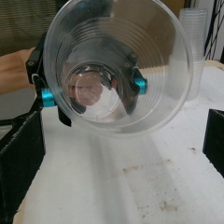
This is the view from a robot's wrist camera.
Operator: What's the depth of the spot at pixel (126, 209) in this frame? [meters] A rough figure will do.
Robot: It's 0.25 meters away.
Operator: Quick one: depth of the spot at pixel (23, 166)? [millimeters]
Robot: Looks like 73 millimeters.
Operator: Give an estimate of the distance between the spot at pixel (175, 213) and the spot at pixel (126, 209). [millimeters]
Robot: 57 millimeters
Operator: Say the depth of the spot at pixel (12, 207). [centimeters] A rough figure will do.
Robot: Around 6 centimeters.
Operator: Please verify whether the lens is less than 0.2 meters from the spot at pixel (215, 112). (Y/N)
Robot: Y
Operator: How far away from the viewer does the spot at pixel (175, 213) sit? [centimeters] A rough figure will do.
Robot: Approximately 24 centimeters.
